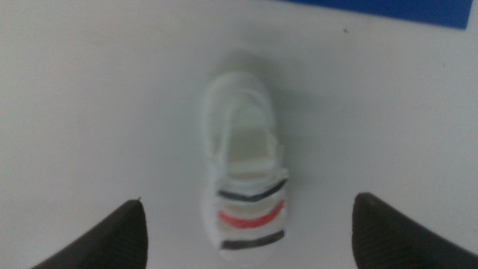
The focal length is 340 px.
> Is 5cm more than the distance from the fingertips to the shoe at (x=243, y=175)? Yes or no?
no
